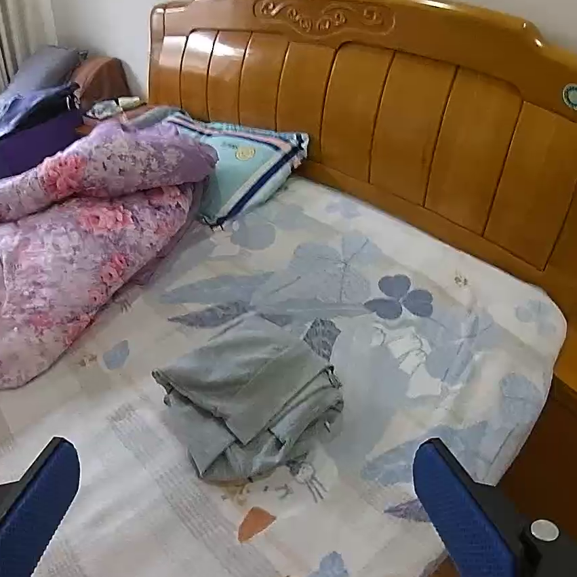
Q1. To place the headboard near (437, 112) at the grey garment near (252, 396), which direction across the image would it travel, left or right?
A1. left

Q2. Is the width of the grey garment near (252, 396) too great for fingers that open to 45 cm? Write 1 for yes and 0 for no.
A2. 0

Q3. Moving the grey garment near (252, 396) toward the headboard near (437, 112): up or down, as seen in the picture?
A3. up

